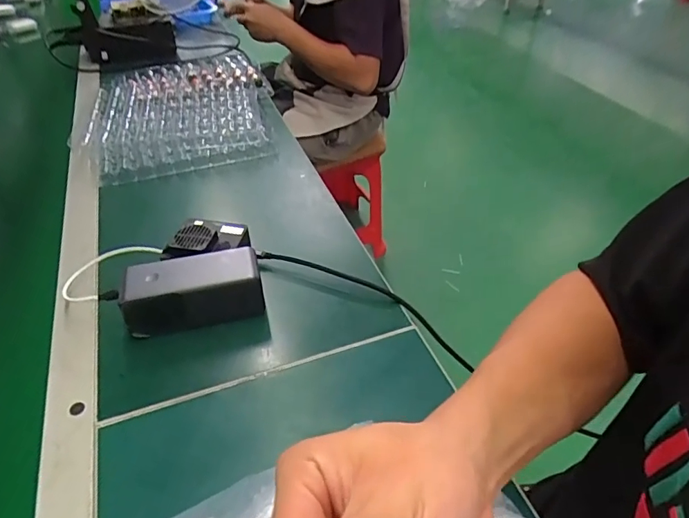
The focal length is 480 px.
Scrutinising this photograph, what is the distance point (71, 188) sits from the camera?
2.176 ft

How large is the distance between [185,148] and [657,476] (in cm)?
66.4

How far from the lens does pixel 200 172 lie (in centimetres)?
69.1

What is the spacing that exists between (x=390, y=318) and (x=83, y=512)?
30.4 centimetres

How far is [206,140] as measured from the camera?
710mm

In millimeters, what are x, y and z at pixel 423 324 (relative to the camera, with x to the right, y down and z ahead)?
(82, 68, 492)

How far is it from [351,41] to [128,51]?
20.67 inches

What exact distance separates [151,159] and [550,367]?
0.61m

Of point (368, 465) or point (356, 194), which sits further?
point (356, 194)

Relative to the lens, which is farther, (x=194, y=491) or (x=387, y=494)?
(x=194, y=491)

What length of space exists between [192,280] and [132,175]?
1.024 feet

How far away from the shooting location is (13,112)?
1.31 m

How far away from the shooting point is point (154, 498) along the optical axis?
361 millimetres

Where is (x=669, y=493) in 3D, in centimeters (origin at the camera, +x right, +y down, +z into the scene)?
(17.8, 12.9, 26.1)

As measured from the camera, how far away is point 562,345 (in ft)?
0.96

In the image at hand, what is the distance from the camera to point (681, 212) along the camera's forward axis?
284 mm

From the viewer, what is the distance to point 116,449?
1.260 feet

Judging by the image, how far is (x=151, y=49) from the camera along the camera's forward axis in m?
1.05

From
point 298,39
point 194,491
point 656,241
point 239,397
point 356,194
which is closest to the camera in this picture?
point 656,241

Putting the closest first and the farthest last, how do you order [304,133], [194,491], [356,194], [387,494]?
[387,494] → [194,491] → [304,133] → [356,194]

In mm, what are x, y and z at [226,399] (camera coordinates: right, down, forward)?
(-103, 123, 415)

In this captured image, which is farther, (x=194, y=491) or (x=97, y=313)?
(x=97, y=313)

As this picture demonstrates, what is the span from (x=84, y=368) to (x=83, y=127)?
431 mm
